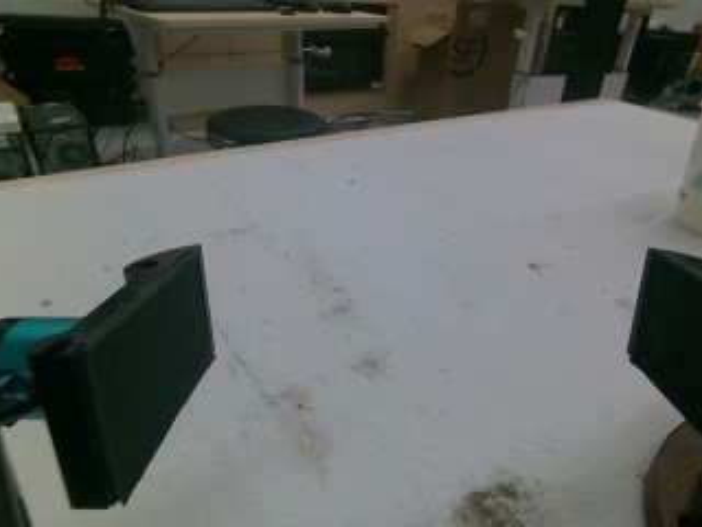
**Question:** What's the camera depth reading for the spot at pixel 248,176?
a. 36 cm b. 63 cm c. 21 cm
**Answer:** a

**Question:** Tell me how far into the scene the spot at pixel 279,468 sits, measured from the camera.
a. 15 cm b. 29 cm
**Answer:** a

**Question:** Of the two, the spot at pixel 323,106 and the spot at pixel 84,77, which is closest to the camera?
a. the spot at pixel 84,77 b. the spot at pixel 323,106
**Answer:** a

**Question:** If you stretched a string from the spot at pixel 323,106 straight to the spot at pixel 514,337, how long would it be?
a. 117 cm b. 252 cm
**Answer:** b

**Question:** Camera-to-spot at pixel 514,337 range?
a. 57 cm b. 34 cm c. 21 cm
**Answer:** c

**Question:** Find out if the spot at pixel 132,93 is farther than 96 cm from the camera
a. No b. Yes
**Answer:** b

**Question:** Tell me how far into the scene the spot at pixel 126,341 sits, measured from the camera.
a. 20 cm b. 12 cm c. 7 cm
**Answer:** c

